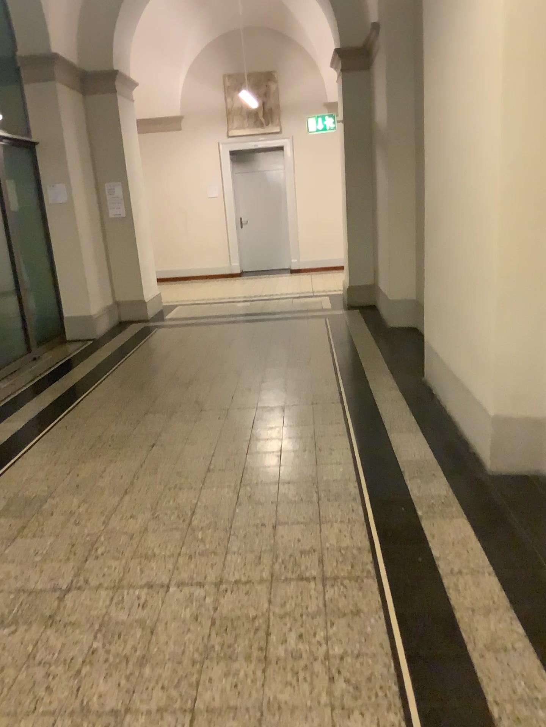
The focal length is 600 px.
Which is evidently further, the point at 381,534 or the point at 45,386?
the point at 45,386

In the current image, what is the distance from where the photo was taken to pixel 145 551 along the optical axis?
2.60 meters

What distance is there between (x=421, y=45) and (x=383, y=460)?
2901 millimetres

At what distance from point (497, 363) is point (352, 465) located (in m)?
0.92

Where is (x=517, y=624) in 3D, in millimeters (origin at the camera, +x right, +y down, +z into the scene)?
(818, 897, 2010)

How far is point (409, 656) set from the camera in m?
1.90

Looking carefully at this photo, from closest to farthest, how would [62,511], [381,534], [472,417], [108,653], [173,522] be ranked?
[108,653] → [381,534] → [173,522] → [62,511] → [472,417]

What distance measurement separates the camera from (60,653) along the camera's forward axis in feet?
6.68

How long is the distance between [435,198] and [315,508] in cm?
225

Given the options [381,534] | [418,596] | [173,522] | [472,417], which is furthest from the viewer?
[472,417]

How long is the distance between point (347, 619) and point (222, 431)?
1.94 m

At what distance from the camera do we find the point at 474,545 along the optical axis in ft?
8.05

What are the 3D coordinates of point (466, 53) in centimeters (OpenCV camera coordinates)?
(97, -150, 300)

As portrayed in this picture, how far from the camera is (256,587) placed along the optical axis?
2.29 meters

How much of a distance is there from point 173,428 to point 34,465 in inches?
34.7

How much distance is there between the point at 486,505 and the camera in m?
2.75

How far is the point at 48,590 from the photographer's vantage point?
93.7 inches

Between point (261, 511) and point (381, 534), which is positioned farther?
point (261, 511)

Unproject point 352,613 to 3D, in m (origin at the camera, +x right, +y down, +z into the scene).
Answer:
(0.28, 0.90, 2.12)

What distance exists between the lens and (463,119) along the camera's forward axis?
3131mm

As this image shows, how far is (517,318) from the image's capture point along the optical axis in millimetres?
2752

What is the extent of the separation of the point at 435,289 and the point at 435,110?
3.76ft

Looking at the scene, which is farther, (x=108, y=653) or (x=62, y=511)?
(x=62, y=511)
